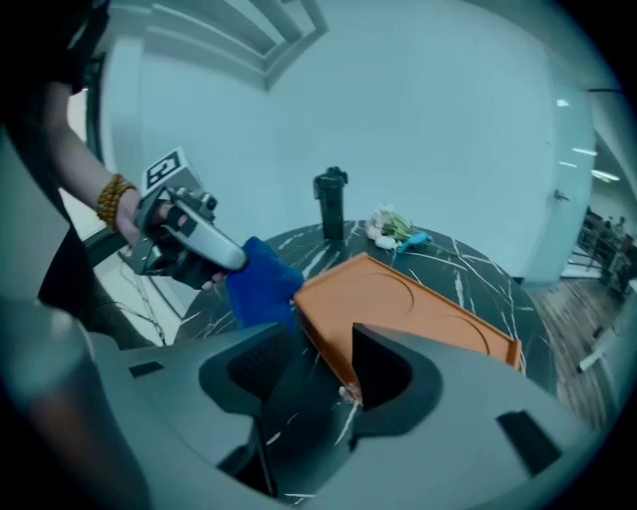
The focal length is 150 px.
What is the true 3D distance from the surface at 330,235 to the surface at 366,242? In millimeters, please. Reply in plain English.

Estimated: 115 mm.

Is the surface at 386,254 farther from the camera than the surface at 366,242, or is it the other way around? Reply in plain English.

It would be the surface at 366,242.

Compared with the surface at 206,254, is the surface at 191,309 farther from the camera?

yes

How do the surface at 200,264 and the surface at 333,140 compare, which is closer to the camera? Reply in plain English.

It's the surface at 200,264.

Checking: how far is the surface at 200,264 from the surface at 333,140? In millimeters, please. Reply in plain English.

My estimate is 917 mm.

